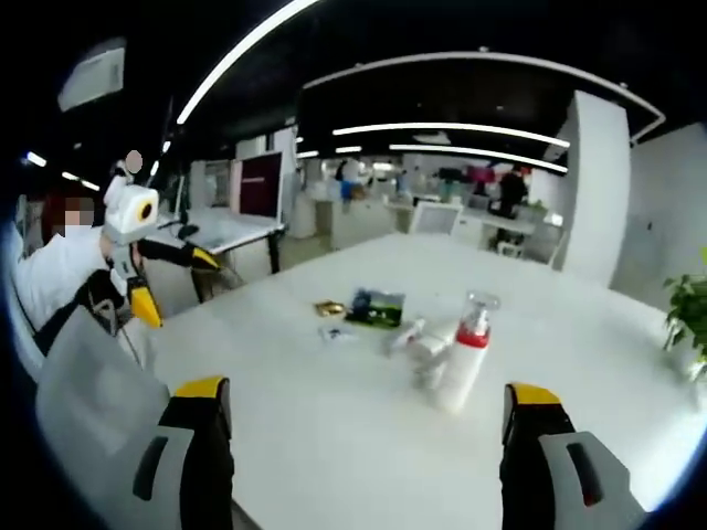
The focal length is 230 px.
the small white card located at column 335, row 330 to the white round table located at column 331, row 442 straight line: 23.0 cm
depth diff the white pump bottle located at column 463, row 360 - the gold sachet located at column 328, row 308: -27.8 cm
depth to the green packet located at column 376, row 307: 52.0 cm
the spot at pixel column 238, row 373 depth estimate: 30.7 cm
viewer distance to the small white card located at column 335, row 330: 43.4 cm
